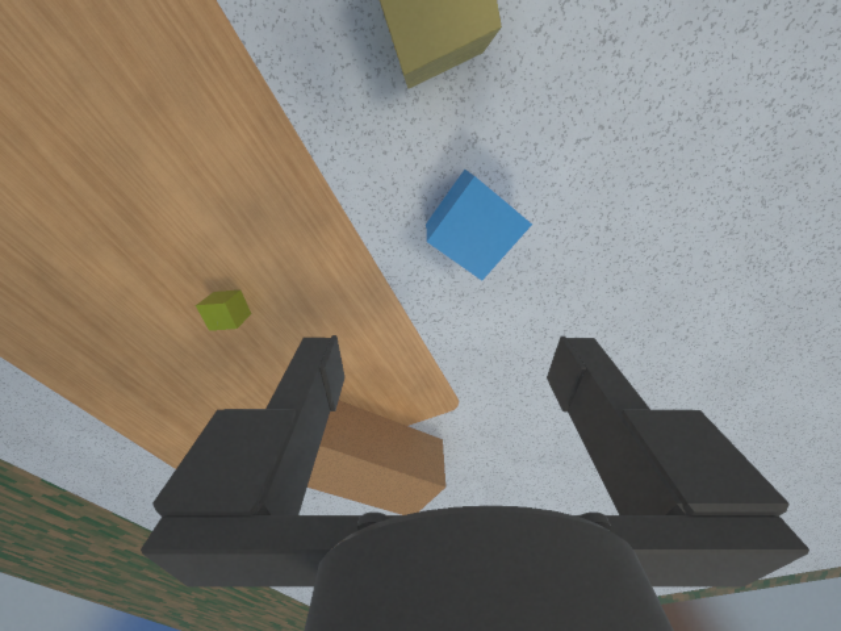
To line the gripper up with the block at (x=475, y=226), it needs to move 2.7 cm to the right.
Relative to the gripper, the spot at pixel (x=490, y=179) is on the right.
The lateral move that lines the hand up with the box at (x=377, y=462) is 5.5 cm to the left.
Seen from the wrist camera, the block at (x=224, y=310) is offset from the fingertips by 18.1 cm to the left.
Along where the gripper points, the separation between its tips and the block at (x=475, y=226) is 11.7 cm.
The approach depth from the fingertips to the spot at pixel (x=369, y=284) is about 16.4 cm.
